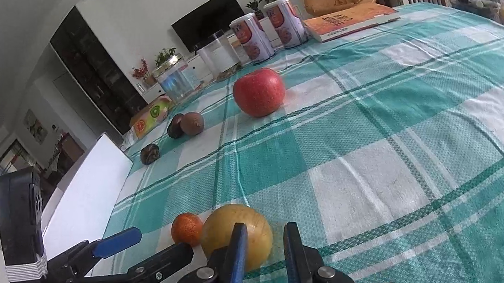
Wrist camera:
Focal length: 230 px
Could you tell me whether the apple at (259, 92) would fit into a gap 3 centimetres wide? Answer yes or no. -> No
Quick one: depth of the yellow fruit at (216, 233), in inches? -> 5 inches.
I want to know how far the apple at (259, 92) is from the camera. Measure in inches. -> About 11 inches from the camera.
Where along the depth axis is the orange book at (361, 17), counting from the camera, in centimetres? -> It's 38 centimetres away.
